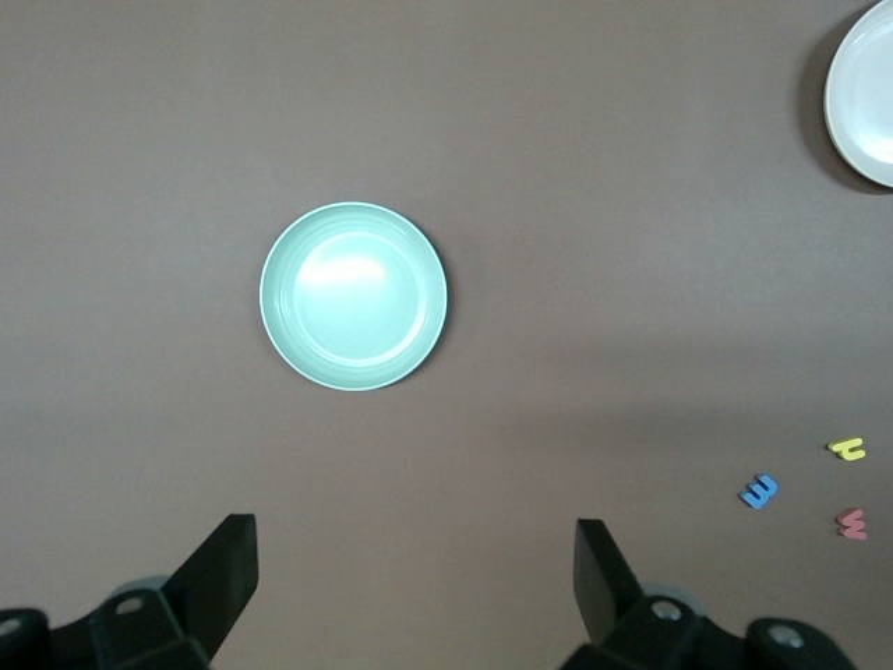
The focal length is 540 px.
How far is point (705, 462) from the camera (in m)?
0.613
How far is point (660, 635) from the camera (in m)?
0.098
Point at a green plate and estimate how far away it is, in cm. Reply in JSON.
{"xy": [352, 279], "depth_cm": 59.2}
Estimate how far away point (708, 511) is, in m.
0.618
